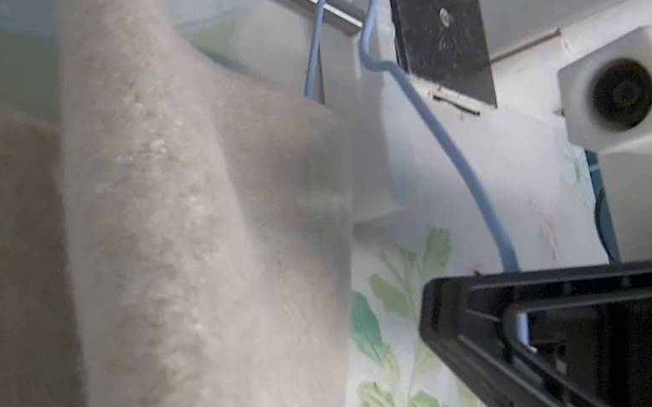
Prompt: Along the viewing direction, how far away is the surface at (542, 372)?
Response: Approx. 155 mm

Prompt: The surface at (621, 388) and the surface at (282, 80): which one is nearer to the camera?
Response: The surface at (621, 388)

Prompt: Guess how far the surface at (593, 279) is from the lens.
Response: Approx. 169 mm

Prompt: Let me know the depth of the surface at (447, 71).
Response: Approx. 506 mm

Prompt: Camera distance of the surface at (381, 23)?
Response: Approx. 389 mm

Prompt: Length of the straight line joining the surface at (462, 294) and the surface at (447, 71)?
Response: Approx. 380 mm

